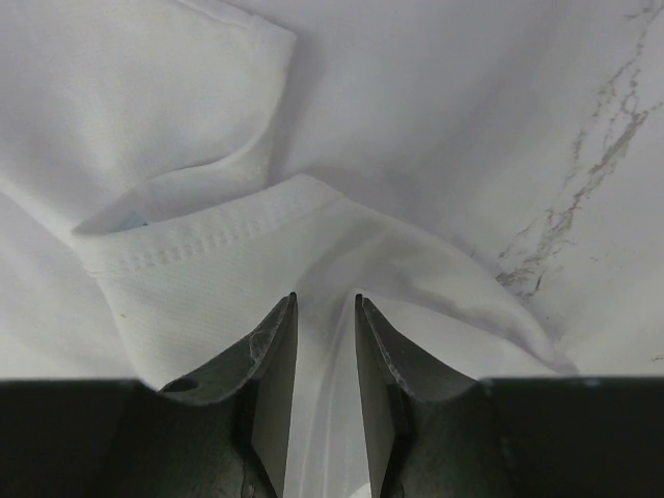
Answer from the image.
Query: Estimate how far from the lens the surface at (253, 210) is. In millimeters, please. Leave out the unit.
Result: 138
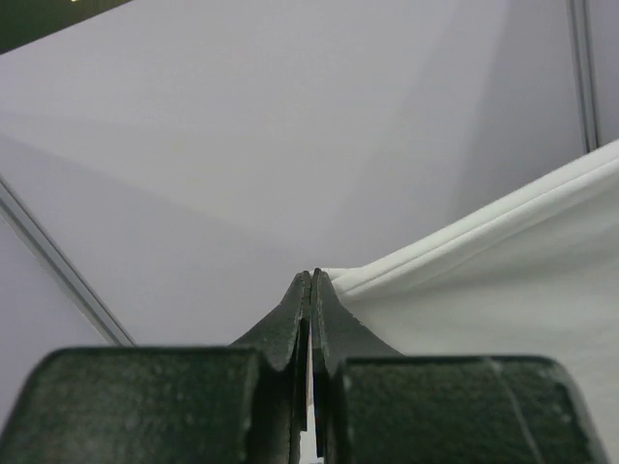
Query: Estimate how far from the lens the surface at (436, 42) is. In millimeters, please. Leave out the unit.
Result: 787
